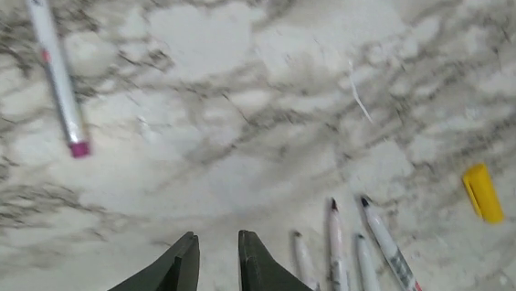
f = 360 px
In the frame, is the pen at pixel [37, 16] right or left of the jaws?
Left.

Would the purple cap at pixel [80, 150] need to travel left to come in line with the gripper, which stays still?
No.

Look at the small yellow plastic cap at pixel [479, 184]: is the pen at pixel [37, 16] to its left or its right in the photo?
Left.

